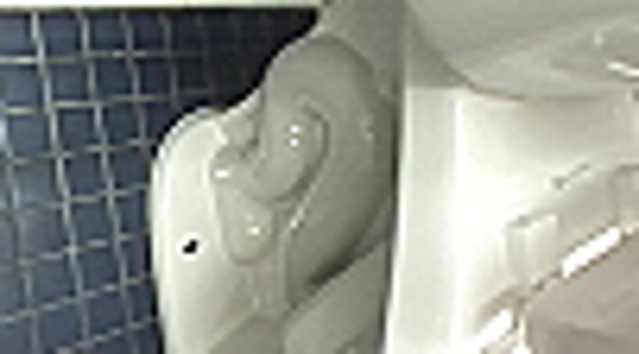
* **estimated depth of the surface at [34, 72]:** 0.58 m
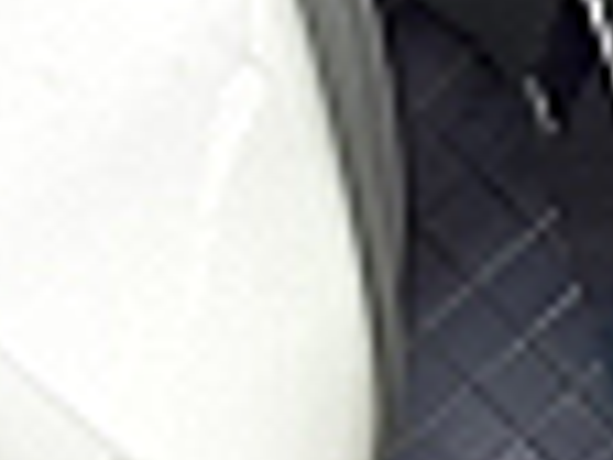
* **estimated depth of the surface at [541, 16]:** 0.32 m
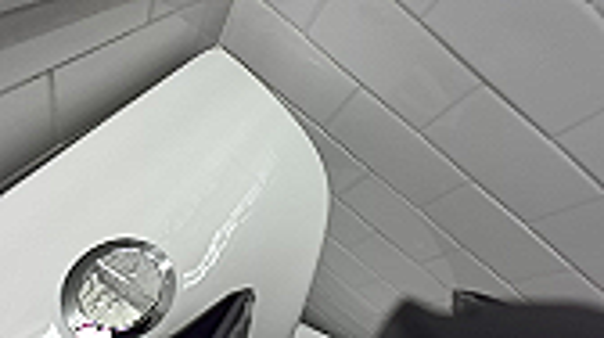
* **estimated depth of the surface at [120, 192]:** 0.24 m
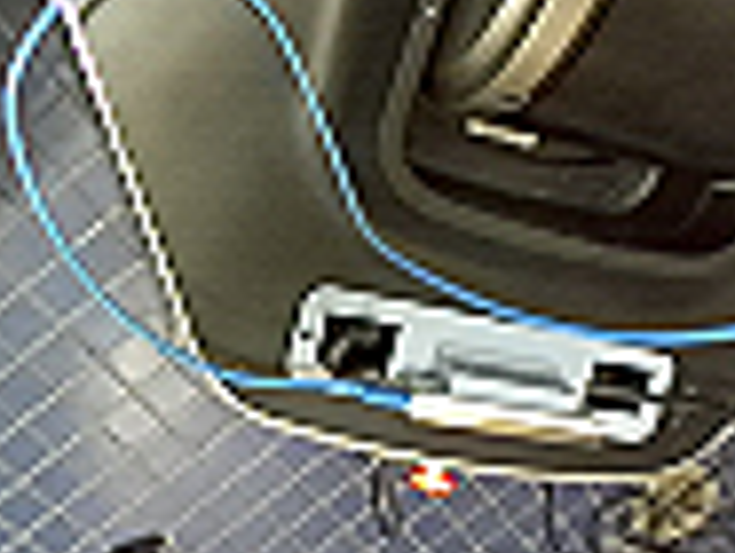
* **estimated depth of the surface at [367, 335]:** 0.37 m
